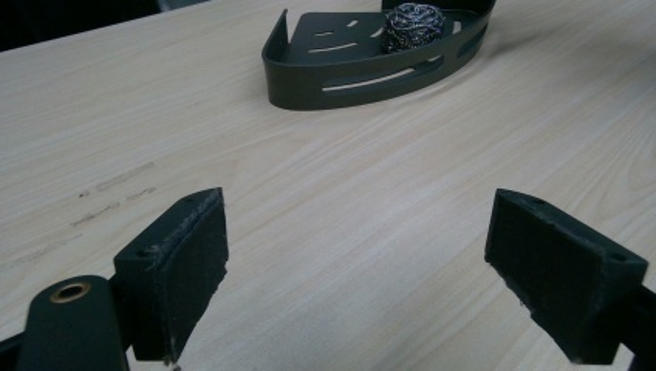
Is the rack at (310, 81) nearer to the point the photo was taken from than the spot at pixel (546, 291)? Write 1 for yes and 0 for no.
0
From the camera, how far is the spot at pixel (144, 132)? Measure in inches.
10.8
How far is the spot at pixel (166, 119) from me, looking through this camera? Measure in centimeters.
28.5
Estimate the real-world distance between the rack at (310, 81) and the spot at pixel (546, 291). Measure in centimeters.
22.9
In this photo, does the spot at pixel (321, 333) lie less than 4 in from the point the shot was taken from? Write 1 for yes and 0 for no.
0
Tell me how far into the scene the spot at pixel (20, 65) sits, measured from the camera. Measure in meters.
0.365
